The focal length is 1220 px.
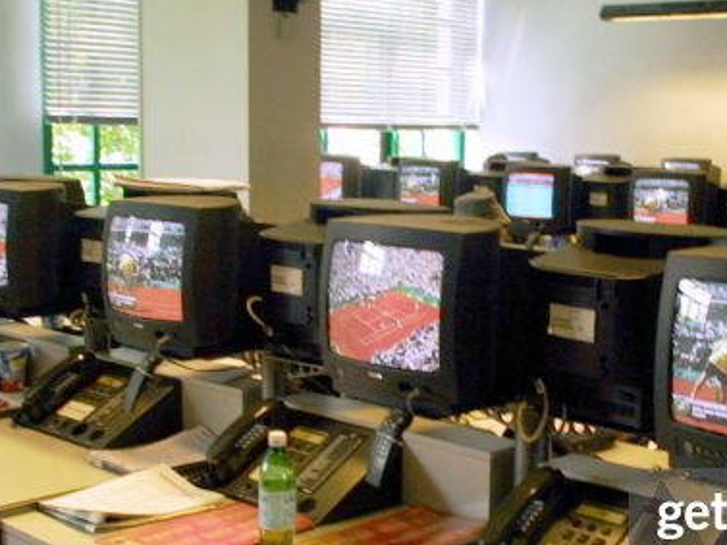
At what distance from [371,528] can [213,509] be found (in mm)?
361

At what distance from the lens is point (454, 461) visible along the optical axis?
2.49 metres

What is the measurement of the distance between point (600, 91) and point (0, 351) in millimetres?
8287

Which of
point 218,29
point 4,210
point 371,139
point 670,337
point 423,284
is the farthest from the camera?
point 371,139

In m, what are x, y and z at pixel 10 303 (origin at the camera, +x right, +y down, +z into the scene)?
(-0.99, 0.09, 3.48)

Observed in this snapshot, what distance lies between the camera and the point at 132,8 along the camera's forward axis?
7892mm

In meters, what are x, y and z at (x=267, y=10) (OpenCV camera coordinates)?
(-0.50, -1.37, 6.48)

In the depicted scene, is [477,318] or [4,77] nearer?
[477,318]

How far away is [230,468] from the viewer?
270 cm

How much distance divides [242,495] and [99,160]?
553cm

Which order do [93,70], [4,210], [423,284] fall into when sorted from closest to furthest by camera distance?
[423,284] < [4,210] < [93,70]

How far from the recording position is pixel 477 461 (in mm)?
2443

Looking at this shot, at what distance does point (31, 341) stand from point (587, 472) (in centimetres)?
201

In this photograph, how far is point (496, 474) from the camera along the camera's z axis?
241cm

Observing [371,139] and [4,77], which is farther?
[371,139]

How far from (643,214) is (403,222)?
16.2 ft

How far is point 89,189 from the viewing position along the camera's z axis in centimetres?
779

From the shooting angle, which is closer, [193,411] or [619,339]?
[619,339]

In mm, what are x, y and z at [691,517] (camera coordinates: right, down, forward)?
(562, 420, 2040)

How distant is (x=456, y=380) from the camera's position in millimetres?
2266

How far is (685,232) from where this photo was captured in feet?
7.61

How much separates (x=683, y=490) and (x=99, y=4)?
252 inches

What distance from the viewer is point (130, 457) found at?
9.54 feet
